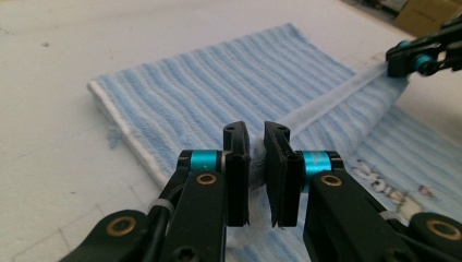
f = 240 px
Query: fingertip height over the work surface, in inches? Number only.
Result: 2.2
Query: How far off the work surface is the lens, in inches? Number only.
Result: 5.6
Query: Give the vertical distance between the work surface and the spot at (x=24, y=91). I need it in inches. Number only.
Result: 0.0
